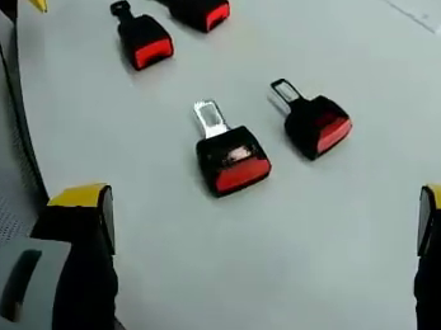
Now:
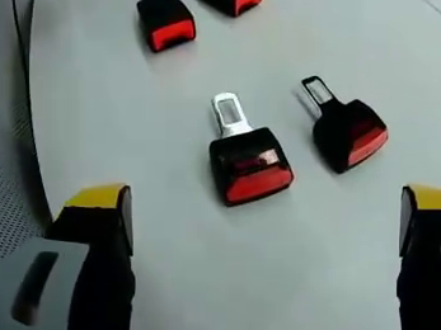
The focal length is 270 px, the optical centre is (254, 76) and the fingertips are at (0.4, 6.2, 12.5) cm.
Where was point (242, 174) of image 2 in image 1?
[226, 168]
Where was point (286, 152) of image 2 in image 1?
[263, 146]
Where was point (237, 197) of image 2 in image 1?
[224, 188]
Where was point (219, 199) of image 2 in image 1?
[207, 191]
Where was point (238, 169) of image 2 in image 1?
[223, 164]
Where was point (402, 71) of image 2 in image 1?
[363, 68]
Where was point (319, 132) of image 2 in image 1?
[290, 126]
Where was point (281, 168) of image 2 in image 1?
[260, 160]
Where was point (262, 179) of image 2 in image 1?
[244, 171]
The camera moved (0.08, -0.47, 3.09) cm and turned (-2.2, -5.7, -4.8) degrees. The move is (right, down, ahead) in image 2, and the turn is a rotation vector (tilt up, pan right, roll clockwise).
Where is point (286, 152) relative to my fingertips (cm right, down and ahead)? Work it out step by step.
Same point in image 1: (263, 146)
Lens distortion: too large to triangulate
Depth ≈ 21.0 cm
Right of the camera ≈ 2.6 cm
Down from the camera ≈ 6.1 cm
From the fingertips = (right, down, depth) - fingertips = (2.6, 6.1, 21.0) - (0.4, 6.2, 12.5) = (2.2, -0.1, 8.5) cm
If I closed now, would that point be between the fingertips? no
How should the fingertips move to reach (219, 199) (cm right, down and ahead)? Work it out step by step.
Same point in image 1: (207, 191)
Lens distortion: noticeable, but triangulation still works here
With the camera's turn undone = (207, 191) rotated by (2.2, 5.7, 4.8) degrees = (226, 174)
Disparity in y = 174 - 199 = -25 px
Pixels from centre = 174 - 76 = 98 px
Depth = (focal length · move down - pixels from centre · move ahead) / disparity = (270 · (-0.47) - 98 · 3.09) / (-25) = (-126.9 - 302.82) / (-25) = -429.72 / (-25) = 17.2 cm
Right of the camera ≈ -2.5 cm
Down from the camera ≈ 8.5 cm
From the fingertips = (right, down, depth) - fingertips = (-2.5, 8.5, 17.2) - (0.4, 6.2, 12.5) = (-2.9, 2.3, 4.7) cm
If I closed now, would that point be between the fingertips? no
